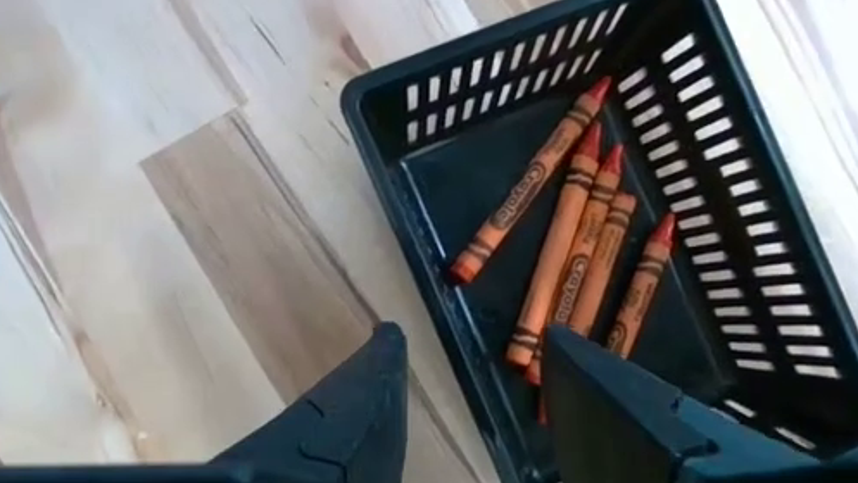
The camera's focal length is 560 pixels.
1. What lateral offset do the fingertips have to make up to be aligned with the orange crayon at (586, 159)? Use inches. Round it. Just the number. Use signs: + is right.
2
2. How far must the fingertips go to be at the orange-red crayon at (501, 219)? Use inches. Round it. Just the number.
4
3. Which way should the end effector shift to line up with the black basket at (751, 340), left or right?
right
4. What is the forward (approach-axis) distance from the jaw tips to the orange crayon at (586, 159)? Use inches. Round it. Just the number.
4
5. How far forward is the black basket, measured from the fingertips along where the gripper points? Use inches. Round it. Just the number.
3
